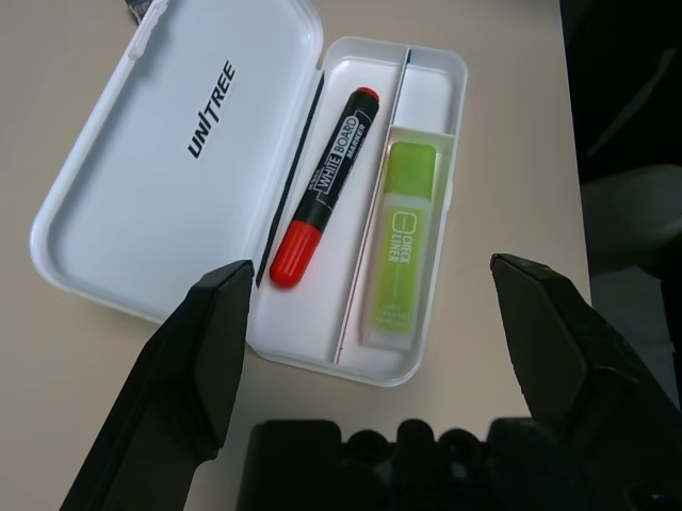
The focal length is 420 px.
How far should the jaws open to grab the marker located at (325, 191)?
16 mm.
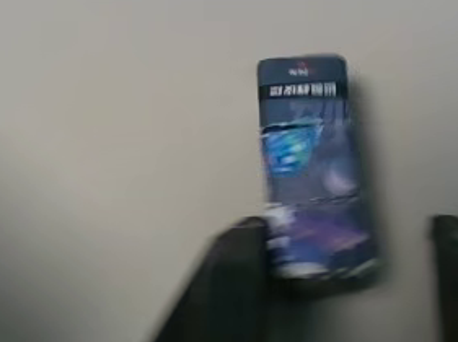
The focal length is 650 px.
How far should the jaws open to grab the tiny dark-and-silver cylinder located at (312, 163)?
16 mm.
